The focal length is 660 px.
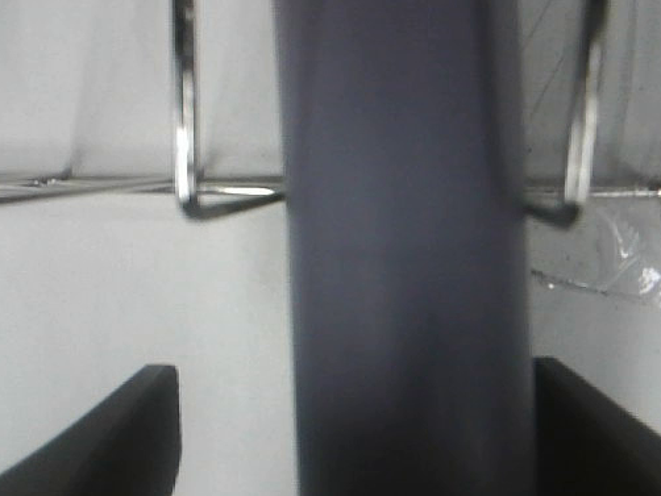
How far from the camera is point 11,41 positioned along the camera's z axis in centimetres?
17.2

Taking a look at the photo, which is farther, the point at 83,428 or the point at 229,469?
the point at 229,469

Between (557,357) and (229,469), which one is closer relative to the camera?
(557,357)

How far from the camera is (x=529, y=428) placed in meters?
0.106

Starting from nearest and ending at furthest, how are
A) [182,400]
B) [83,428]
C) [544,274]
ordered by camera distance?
[83,428], [544,274], [182,400]

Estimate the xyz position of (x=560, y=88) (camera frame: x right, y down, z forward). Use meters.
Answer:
(0.054, -0.038, 0.155)

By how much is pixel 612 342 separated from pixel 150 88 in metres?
0.133

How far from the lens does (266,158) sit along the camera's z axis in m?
0.168

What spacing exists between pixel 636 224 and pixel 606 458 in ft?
0.289

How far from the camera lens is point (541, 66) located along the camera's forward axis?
15.4 cm

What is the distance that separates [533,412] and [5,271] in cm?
14.7

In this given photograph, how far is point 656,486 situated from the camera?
0.078 m

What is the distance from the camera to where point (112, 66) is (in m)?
0.169

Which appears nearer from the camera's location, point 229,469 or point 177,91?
point 177,91

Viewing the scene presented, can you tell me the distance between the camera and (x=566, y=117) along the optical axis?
15.6 centimetres

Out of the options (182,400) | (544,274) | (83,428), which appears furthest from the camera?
(182,400)

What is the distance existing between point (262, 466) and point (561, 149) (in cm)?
11.6

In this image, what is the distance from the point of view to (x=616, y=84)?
0.500 feet

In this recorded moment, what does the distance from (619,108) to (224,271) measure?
106 millimetres

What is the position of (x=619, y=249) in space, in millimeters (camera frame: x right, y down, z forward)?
(70, 0, 160)

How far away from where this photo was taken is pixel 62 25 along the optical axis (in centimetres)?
16.9

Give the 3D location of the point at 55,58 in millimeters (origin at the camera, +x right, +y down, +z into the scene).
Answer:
(-70, -49, 171)

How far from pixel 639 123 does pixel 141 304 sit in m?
0.135
